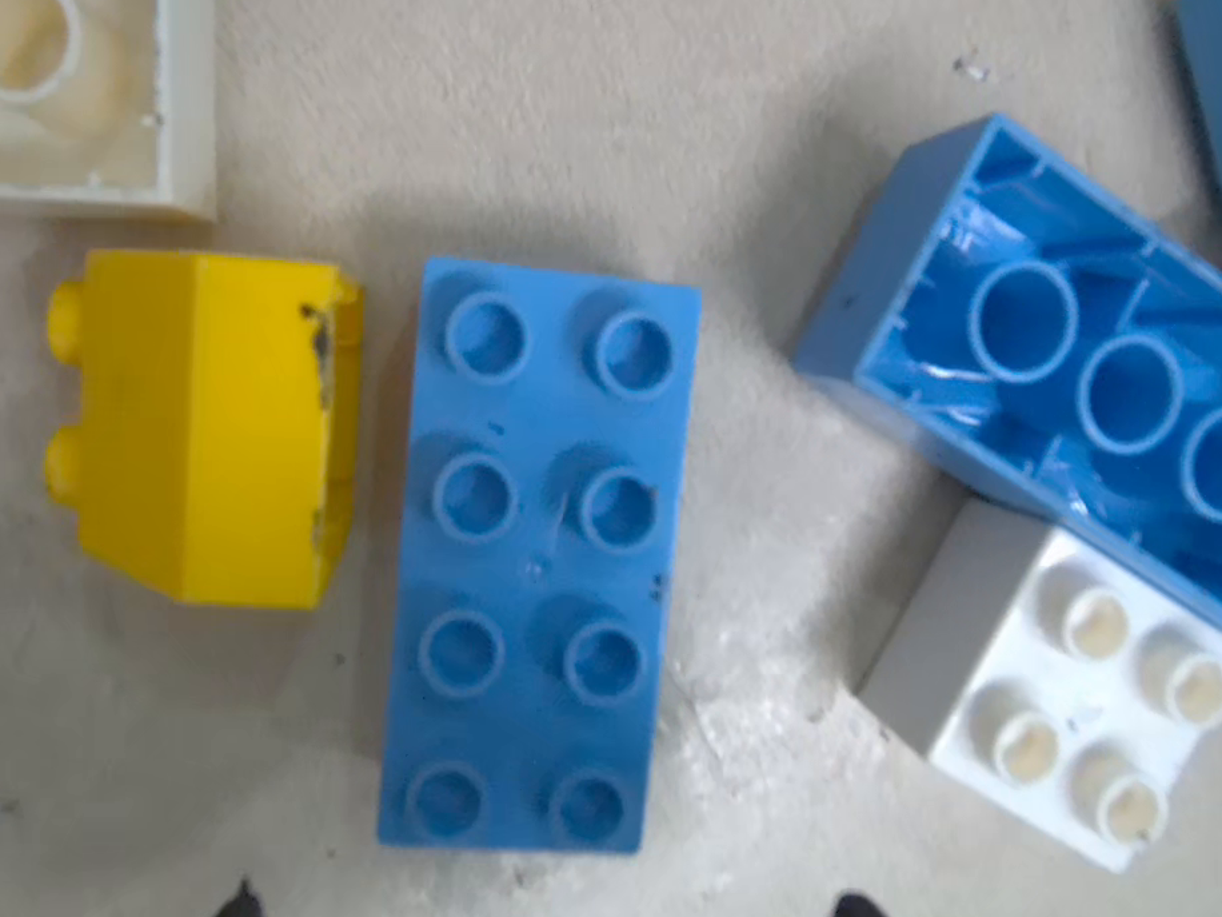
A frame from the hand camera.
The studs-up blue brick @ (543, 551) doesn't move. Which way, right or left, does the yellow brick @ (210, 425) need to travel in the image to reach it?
right
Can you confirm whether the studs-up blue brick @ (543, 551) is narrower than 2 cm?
no
